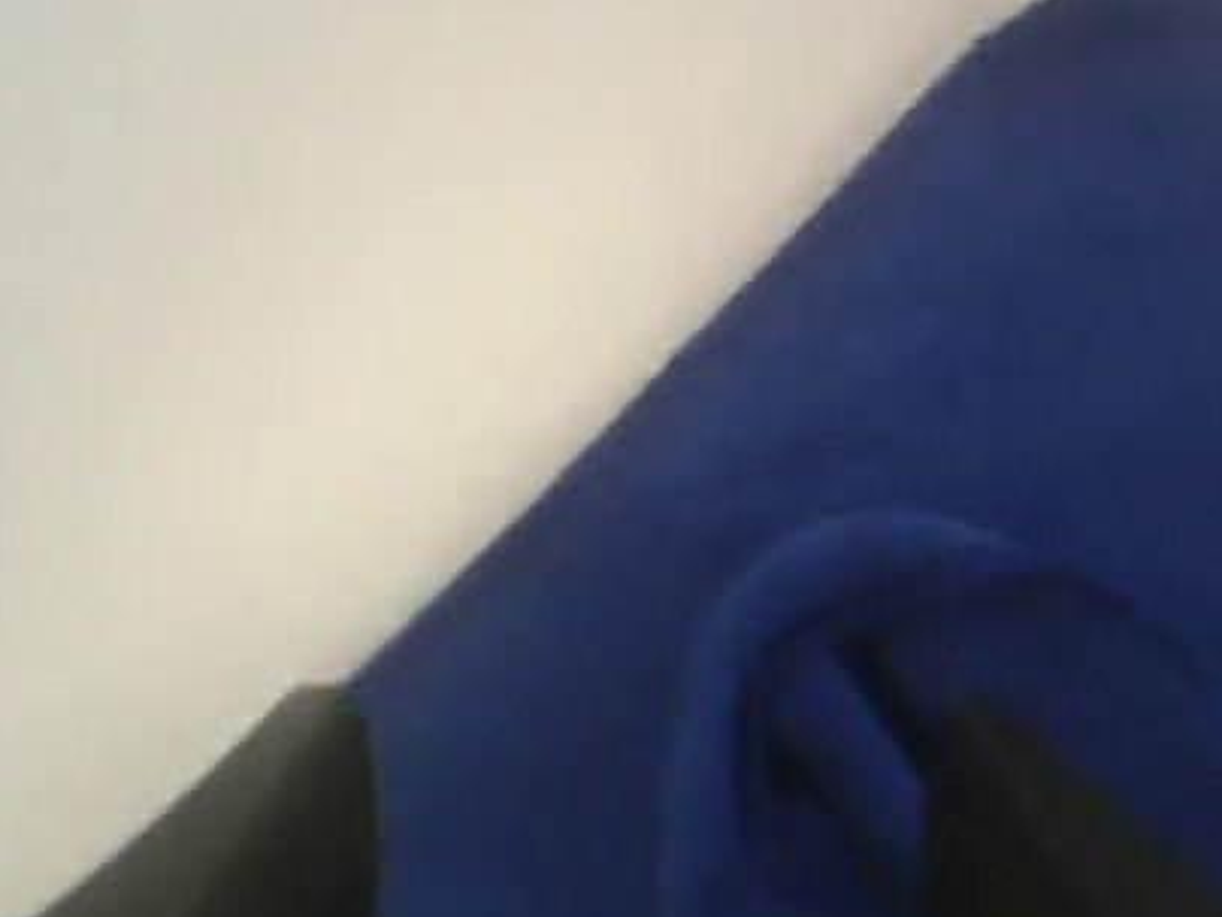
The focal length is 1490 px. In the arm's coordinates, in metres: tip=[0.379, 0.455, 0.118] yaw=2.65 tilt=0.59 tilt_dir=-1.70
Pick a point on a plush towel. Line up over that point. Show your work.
Plush towel: pixel (1166, 416)
Where the gripper would land: (774, 768)
Gap right in the picture ~ 0.053 m
Gap up in the picture ~ 0.049 m
Picture right, in the arm's axes = (cos(yaw), sin(yaw)) = (cos(2.65), sin(2.65)) = (-0.882, 0.472)
Picture up, in the arm's axes = (-sin(yaw), cos(yaw)) = (-0.472, -0.882)
Move = gap right * picture right + gap up * picture up = 0.053 * (-0.882, 0.472) + 0.049 * (-0.472, -0.882) = (-0.070, -0.018) m
New position = tip + move = (0.379, 0.455) + (-0.070, -0.018) = (0.309, 0.437) m
Distance to move = sqrt((-0.070)**2 + (-0.018)**2) = 0.072 m
Lined up already (within 0.02 m)? 0.072 >= 0.02, so no
